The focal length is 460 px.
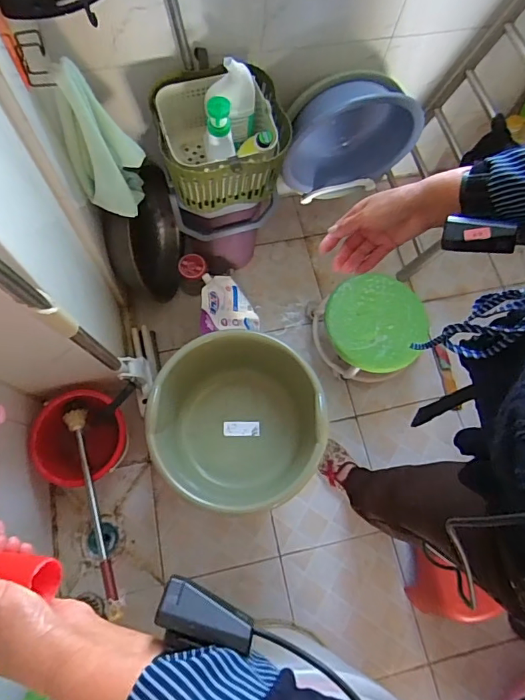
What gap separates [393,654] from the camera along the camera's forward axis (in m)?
1.192

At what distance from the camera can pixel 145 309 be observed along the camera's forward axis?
1294 millimetres

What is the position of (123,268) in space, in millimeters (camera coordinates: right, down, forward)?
(-372, -220, 1188)

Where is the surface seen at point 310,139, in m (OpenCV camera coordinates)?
(0.117, -0.520, 1.077)

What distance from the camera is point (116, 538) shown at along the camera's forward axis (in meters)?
1.229

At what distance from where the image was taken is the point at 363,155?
1147 mm

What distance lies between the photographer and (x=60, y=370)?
41.81 inches

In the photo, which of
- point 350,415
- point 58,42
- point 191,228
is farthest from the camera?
point 350,415

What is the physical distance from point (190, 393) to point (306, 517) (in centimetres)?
49.6

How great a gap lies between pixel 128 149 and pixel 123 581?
101.6 centimetres

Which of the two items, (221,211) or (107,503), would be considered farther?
(107,503)

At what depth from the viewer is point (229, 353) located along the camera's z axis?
995mm

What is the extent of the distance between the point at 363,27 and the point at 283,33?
185 mm

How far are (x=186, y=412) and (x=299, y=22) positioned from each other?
2.857ft

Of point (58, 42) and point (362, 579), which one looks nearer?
point (58, 42)

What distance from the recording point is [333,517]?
126.4 cm

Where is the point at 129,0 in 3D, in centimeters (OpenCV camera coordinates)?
(-25.5, -67.0, 79.8)

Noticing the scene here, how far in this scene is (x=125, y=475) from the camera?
1263mm

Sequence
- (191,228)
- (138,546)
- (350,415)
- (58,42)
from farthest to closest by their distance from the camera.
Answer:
(350,415) → (138,546) → (191,228) → (58,42)

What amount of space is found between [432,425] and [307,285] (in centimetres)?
53.6

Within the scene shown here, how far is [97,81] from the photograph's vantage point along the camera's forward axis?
94.3cm

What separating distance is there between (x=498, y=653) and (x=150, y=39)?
1.586m

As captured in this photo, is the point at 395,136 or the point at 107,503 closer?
the point at 395,136
